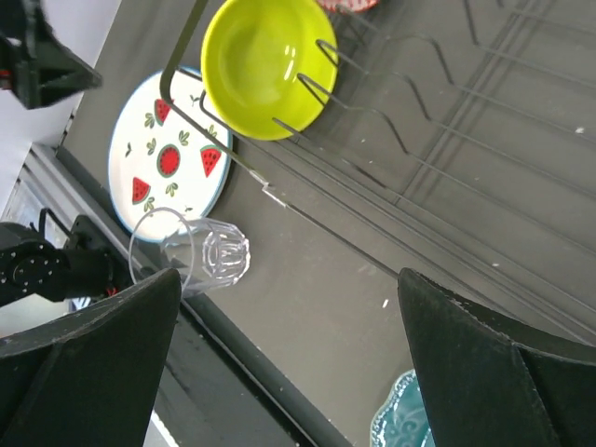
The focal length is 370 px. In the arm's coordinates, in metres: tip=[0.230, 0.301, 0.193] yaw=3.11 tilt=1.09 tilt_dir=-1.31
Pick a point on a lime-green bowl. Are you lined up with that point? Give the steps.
Lime-green bowl: pixel (259, 42)
Spot straight below the gripper: (395, 278)
Gap right in the picture ≈ -0.079 m
Gap up in the picture ≈ 0.185 m
Picture right, in the arm's axes = (cos(yaw), sin(yaw)) = (cos(3.11), sin(3.11)) = (-1.000, 0.032)
Picture up, in the arm's axes = (-sin(yaw), cos(yaw)) = (-0.032, -1.000)
Move = gap right × picture right + gap up × picture up = -0.079 × (-1.000, 0.032) + 0.185 × (-0.032, -1.000) = (0.073, -0.188) m
New position = tip + move = (0.230, 0.301) + (0.073, -0.188) = (0.303, 0.113) m
Length of the move = √(0.073² + (-0.188)²) = 0.202 m
Lined up (within 0.02 m)? 0.202 ≥ 0.02, so no
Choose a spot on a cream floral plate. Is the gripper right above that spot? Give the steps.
Cream floral plate: pixel (162, 163)
Spot straight below the gripper: (395, 278)
Gap right in the picture ≈ -0.275 m
Gap up in the picture ≈ 0.137 m
Picture right, in the arm's axes = (cos(yaw), sin(yaw)) = (cos(3.11), sin(3.11)) = (-1.000, 0.032)
Picture up, in the arm's axes = (-sin(yaw), cos(yaw)) = (-0.032, -1.000)
Move = gap right × picture right + gap up × picture up = -0.275 × (-1.000, 0.032) + 0.137 × (-0.032, -1.000) = (0.271, -0.146) m
New position = tip + move = (0.230, 0.301) + (0.271, -0.146) = (0.501, 0.155) m
Length of the move = √(0.271² + (-0.146)²) = 0.308 m
Lined up (within 0.02 m)? 0.308 ≥ 0.02, so no
